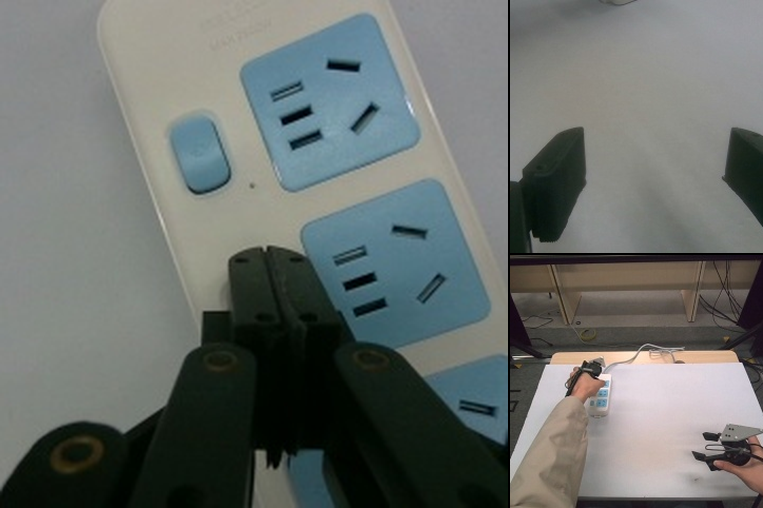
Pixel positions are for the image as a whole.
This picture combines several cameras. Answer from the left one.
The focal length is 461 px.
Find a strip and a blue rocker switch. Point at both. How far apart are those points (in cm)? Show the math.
Strip: at (149, 85), depth ≈ 11.6 cm
Blue rocker switch: at (199, 155), depth ≈ 11.2 cm
Offset across the image ≈ 2.3 cm
Depth offset = 11.6 - 11.2 = 0.4 cm
Straight-line distance = sqrt(offset across the image^2 + depth offset^2) = sqrt(2.3^2 + 0.4^2) = 2.3 cm
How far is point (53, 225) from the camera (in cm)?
15.2
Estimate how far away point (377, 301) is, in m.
0.106
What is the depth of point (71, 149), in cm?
15.1
